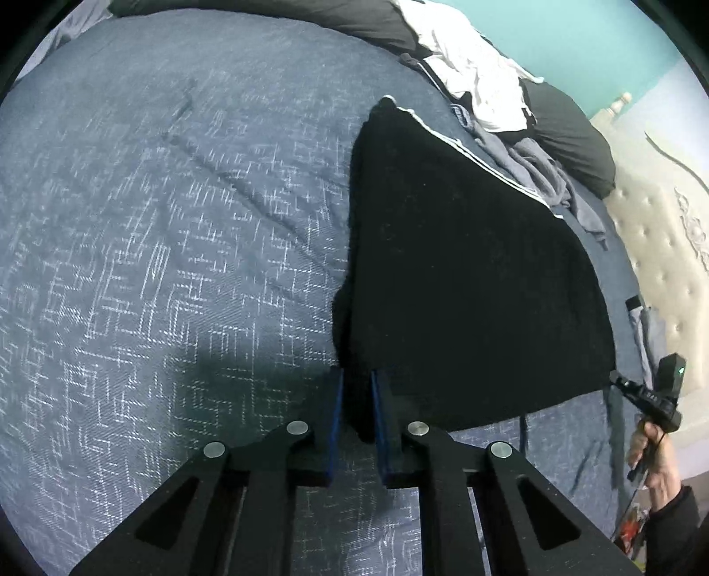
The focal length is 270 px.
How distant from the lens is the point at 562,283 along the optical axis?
0.276 meters

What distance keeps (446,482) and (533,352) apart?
0.652ft

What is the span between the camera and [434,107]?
0.361 meters

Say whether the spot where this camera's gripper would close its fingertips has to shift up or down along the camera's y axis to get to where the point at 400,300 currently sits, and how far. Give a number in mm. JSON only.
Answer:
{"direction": "up", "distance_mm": 36}

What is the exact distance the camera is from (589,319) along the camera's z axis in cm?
29.2

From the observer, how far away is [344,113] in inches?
9.19

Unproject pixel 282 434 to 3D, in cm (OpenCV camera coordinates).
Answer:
(-2.1, 3.9, 7.2)

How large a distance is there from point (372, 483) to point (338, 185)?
19.6 centimetres

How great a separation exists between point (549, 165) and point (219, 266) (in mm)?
581

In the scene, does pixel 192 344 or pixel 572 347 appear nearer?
pixel 192 344

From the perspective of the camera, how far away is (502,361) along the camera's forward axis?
0.584 feet

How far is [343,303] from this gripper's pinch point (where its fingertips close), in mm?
41

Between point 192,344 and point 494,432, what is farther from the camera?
point 494,432

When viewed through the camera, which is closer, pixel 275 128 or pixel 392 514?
pixel 392 514

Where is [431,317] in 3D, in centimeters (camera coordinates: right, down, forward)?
(4.6, 0.9, 16.1)

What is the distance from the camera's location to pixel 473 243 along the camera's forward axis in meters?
0.209

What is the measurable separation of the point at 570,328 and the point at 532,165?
0.318 meters

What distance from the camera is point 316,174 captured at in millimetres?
182

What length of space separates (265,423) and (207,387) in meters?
0.032

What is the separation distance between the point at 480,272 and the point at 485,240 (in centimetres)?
4.1

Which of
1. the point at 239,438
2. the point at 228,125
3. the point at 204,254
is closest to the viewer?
the point at 239,438

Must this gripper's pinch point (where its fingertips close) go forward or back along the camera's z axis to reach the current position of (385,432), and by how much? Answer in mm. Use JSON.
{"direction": "back", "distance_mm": 54}

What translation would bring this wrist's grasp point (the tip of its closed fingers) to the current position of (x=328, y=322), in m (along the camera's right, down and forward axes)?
(-0.014, -0.024, 0.016)

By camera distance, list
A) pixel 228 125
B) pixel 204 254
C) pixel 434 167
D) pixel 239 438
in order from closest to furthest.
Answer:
pixel 239 438 < pixel 204 254 < pixel 228 125 < pixel 434 167

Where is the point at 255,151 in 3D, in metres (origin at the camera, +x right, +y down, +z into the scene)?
(-0.072, -0.109, 0.167)

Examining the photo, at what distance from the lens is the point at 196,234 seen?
0.422 ft

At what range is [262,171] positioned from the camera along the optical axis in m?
0.162
